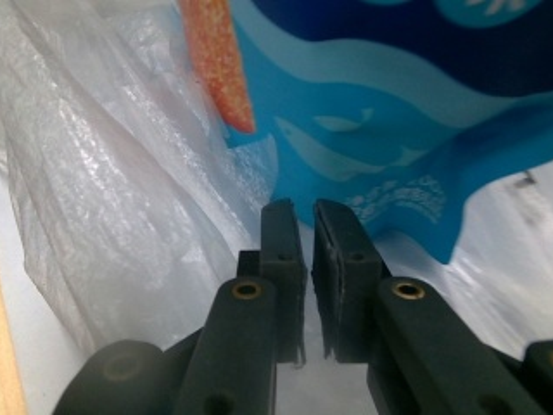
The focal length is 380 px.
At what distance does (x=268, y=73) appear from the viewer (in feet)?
0.293

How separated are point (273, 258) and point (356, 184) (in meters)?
0.030

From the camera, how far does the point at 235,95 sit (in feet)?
0.362

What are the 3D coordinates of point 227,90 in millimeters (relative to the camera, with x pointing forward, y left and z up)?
(112, 15, 35)

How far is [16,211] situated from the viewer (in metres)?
0.162

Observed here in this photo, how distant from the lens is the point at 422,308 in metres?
0.062

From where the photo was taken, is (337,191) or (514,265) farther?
(514,265)

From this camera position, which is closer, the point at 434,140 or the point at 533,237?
the point at 434,140

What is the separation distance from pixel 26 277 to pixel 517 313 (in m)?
0.183

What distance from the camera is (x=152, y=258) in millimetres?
119

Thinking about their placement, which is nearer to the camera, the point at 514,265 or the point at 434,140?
the point at 434,140

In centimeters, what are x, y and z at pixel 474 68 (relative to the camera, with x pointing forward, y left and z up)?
(6.6, -3.5, 2.5)

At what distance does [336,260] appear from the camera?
7.9 centimetres

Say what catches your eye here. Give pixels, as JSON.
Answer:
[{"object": "film", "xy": [95, 189]}]

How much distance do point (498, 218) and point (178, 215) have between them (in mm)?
118

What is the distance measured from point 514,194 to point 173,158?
133mm

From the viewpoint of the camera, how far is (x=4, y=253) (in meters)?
0.155

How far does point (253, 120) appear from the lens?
0.112m
